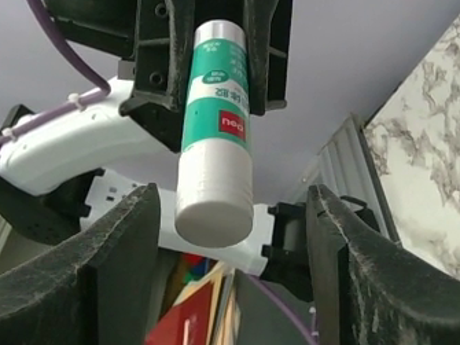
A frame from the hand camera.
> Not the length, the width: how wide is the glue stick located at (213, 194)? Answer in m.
Close to 0.018 m.
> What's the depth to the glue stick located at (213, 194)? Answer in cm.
Roughly 12.7 cm from the viewpoint.
